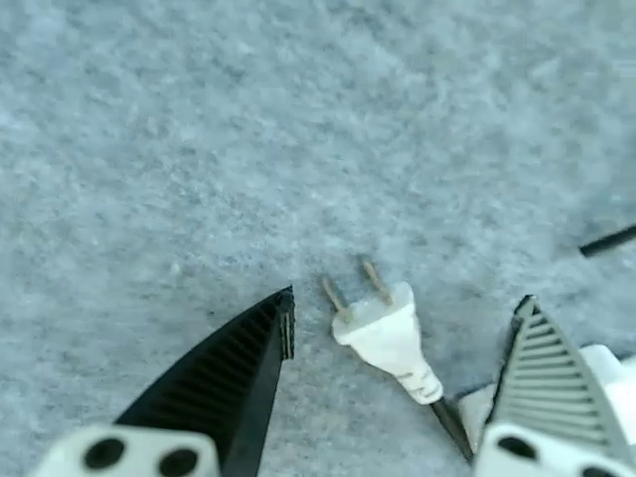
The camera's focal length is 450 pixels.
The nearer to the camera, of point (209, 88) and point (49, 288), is point (209, 88).
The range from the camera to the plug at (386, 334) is 12.6 cm.
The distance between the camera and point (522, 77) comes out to 9.6 cm.
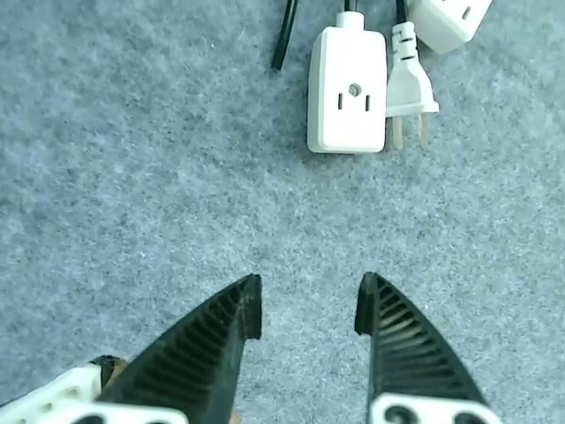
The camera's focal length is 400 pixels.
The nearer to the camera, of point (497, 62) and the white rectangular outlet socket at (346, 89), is the white rectangular outlet socket at (346, 89).
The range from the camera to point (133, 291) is 17.0 cm.
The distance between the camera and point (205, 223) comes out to 17.5 cm.
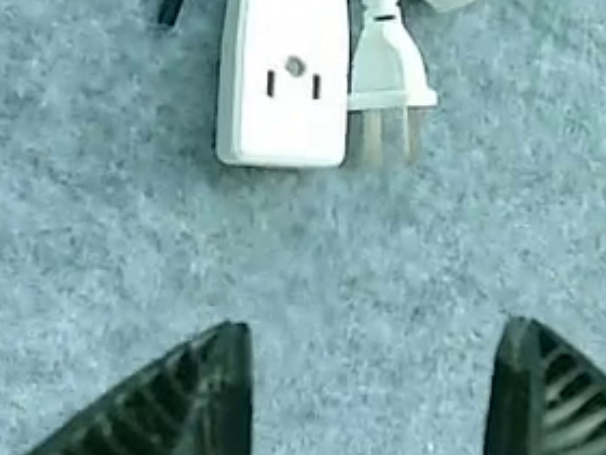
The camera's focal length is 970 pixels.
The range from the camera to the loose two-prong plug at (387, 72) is 25.4 cm.
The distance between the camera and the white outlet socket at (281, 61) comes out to 24.0 cm.
